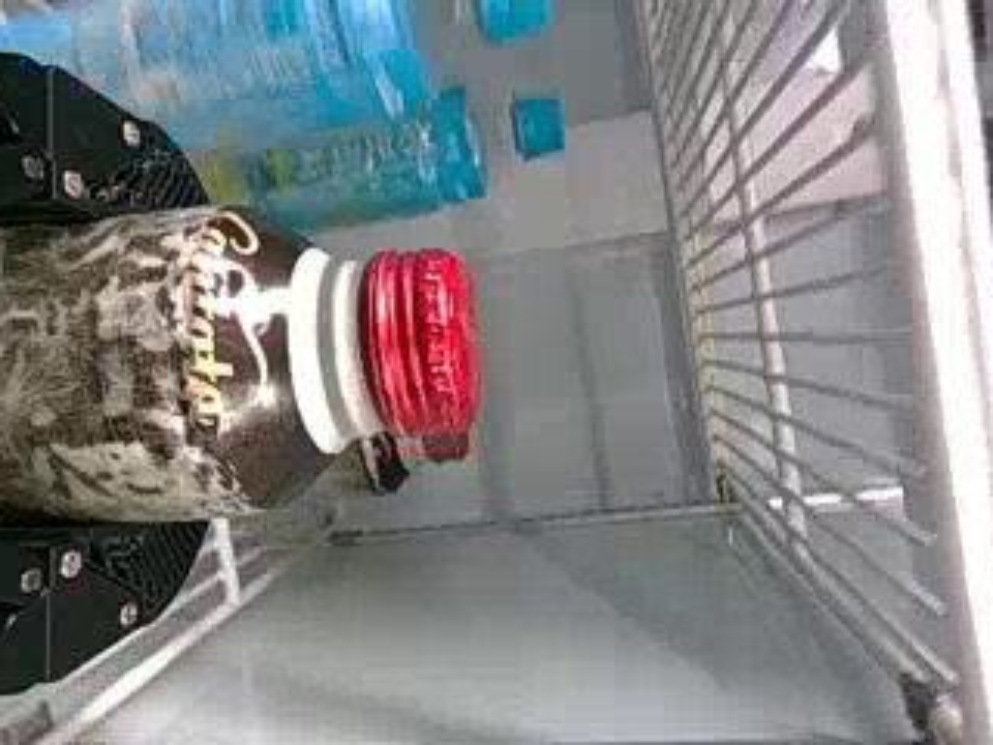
Where along the depth axis is the bottle at (138, 364), counting from the camera?

0.116 m

Report the longest visible dimension of the red cap at (417, 287).

0.037 m

What's the grasp width for the red cap at (417, 287)?

0.023 m

how far away is the red cap at (417, 287) from the bottle at (138, 364)

0.053 m

